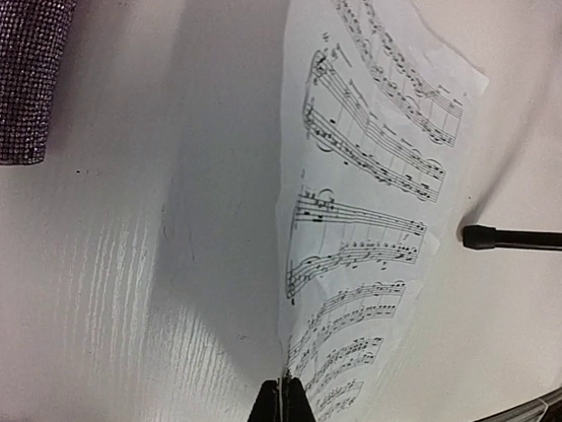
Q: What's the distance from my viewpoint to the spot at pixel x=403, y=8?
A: 182 mm
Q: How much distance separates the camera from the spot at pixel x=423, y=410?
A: 289 mm
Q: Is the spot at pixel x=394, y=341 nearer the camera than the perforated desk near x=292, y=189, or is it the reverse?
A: I can't spot any perforated desk.
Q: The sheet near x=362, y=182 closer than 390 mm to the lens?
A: yep
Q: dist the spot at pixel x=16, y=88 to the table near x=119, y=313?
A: 126 mm
